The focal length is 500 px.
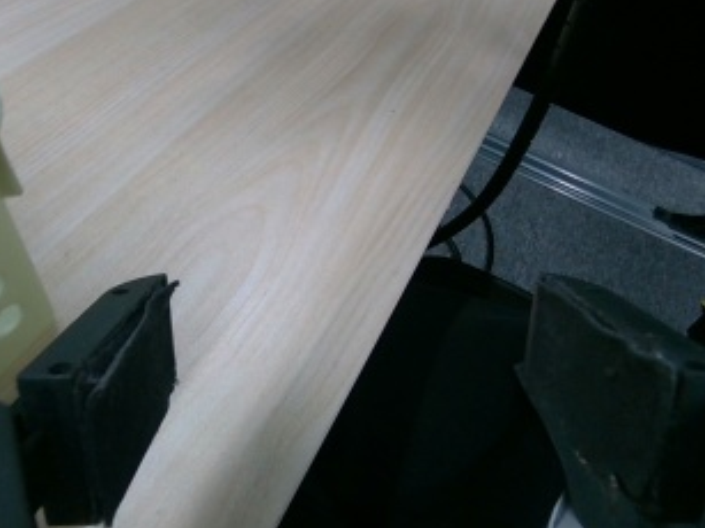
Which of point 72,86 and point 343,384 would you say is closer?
point 343,384

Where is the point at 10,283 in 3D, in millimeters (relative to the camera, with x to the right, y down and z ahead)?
(-87, 5, 119)

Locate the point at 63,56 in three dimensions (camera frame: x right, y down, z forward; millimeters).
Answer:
(-131, -94, 216)

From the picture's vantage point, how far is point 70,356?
0.210 feet

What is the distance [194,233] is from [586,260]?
1.29 metres

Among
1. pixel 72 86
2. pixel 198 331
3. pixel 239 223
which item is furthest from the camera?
pixel 72 86

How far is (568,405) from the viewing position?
0.09m

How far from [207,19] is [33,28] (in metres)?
0.08

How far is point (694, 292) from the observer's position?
1.33 metres

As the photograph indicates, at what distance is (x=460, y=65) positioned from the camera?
278 mm

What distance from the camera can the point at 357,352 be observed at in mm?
166

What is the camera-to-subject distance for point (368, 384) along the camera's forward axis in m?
0.29

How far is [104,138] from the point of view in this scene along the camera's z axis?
193 millimetres

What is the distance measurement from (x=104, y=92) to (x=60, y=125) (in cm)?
2.6

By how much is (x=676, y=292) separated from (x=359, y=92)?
135.2 cm

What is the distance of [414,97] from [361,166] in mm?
62

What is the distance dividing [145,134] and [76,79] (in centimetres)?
4.6

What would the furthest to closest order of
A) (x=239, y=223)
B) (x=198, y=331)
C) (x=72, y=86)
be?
(x=72, y=86)
(x=239, y=223)
(x=198, y=331)

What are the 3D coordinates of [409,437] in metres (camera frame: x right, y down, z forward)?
(0.031, 0.096, 0.279)

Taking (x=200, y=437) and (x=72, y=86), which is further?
(x=72, y=86)

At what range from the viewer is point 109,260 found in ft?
0.54

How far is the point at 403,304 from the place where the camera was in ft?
1.05
